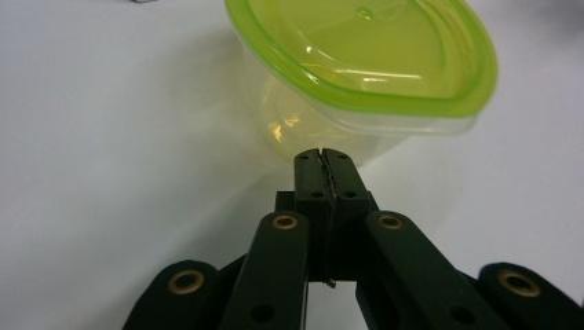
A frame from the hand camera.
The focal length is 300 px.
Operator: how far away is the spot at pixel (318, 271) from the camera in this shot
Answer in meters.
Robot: Estimated at 0.08 meters.
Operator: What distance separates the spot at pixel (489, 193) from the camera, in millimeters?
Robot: It's roughly 163 millimeters from the lens.
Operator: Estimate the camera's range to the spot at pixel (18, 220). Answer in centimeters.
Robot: It's 11 centimeters away.
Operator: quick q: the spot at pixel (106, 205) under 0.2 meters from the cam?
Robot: Yes
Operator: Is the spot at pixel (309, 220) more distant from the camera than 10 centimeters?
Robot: No
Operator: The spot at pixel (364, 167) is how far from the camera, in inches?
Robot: About 6 inches.
